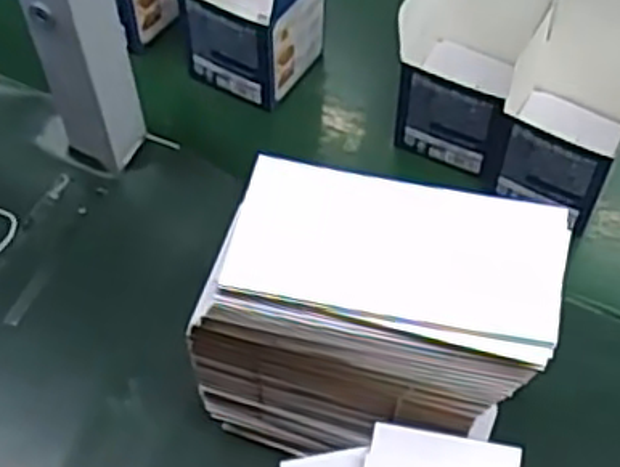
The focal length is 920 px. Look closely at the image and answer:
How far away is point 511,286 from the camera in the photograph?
1.400 feet

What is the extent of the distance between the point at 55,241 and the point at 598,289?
0.377 meters

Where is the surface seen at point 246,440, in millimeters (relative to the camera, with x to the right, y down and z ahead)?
(-40, 130, 585)

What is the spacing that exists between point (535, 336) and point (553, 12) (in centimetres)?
29.4

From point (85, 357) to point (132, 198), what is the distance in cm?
12.6

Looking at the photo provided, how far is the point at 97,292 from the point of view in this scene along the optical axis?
0.629 m

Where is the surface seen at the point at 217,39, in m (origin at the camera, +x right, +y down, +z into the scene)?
(-0.068, -0.143, 0.687)

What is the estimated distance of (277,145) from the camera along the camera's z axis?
739 millimetres

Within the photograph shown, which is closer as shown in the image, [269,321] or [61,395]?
[269,321]

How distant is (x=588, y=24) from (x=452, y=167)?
0.146 m

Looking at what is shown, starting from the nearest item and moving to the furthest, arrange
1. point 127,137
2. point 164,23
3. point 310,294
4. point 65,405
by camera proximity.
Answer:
point 310,294 → point 65,405 → point 127,137 → point 164,23

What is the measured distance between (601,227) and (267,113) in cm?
26.8

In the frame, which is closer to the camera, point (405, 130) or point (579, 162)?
point (579, 162)

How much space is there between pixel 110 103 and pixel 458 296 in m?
0.313

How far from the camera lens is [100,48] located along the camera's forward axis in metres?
0.596

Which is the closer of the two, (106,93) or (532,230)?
(532,230)

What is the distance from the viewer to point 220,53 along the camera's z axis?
69.8 centimetres

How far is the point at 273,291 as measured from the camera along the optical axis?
431 millimetres

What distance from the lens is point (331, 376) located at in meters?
0.463

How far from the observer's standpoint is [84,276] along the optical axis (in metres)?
0.637

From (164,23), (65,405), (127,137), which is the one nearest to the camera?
(65,405)

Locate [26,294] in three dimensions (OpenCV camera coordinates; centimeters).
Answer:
(-18.8, 4.1, 63.0)

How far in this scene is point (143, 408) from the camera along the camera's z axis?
589 millimetres
